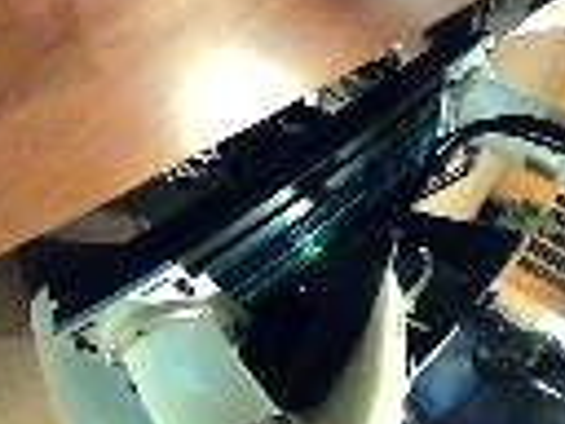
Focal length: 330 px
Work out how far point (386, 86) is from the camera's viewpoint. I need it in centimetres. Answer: 34.4 centimetres
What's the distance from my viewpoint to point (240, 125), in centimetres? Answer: 15.9 centimetres
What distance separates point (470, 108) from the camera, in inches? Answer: 14.9 inches
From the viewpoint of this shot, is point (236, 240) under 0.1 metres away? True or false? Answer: false
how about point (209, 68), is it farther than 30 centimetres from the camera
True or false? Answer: false
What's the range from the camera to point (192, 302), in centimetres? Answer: 31.0 centimetres
